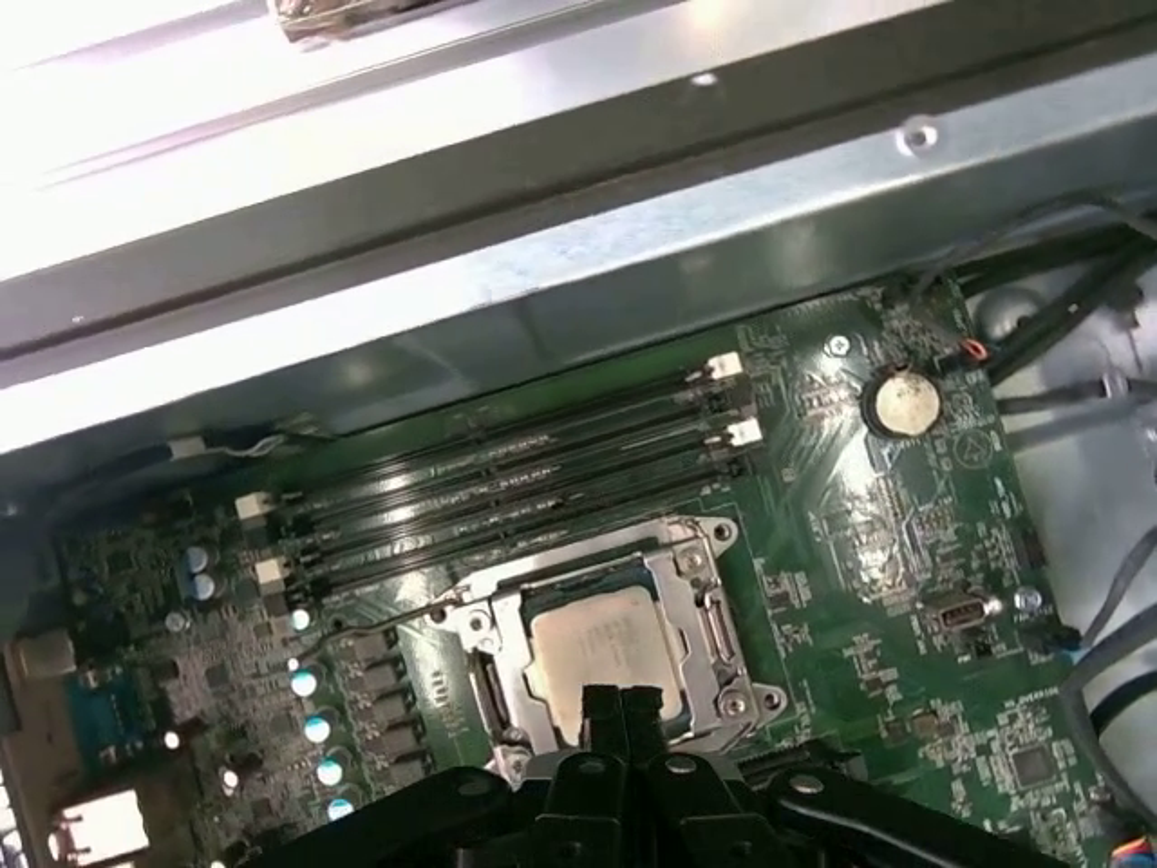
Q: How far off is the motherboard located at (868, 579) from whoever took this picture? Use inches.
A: 8.9 inches
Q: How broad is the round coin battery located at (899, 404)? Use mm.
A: 24 millimetres
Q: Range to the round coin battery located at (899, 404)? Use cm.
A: 22.2 centimetres
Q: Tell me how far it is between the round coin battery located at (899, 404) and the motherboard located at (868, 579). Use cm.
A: 5.6 centimetres
